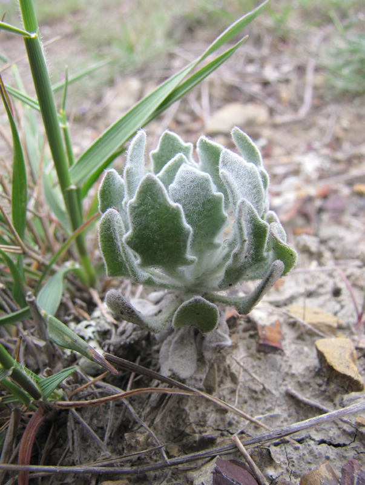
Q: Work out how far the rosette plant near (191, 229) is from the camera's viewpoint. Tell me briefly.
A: The camera sees the rosette plant near (191, 229) at a depth of 11.3 cm.
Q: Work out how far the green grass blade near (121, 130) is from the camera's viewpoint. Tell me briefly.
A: The camera sees the green grass blade near (121, 130) at a depth of 15.4 cm.
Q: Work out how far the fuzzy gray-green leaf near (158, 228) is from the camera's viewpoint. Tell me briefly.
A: The camera sees the fuzzy gray-green leaf near (158, 228) at a depth of 11.1 cm.
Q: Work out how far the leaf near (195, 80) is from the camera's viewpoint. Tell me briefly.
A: The camera sees the leaf near (195, 80) at a depth of 15.1 cm.
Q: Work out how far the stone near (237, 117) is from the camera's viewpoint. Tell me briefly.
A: The camera sees the stone near (237, 117) at a depth of 26.3 cm.
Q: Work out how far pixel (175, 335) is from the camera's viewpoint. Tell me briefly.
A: The camera sees pixel (175, 335) at a depth of 13.5 cm.
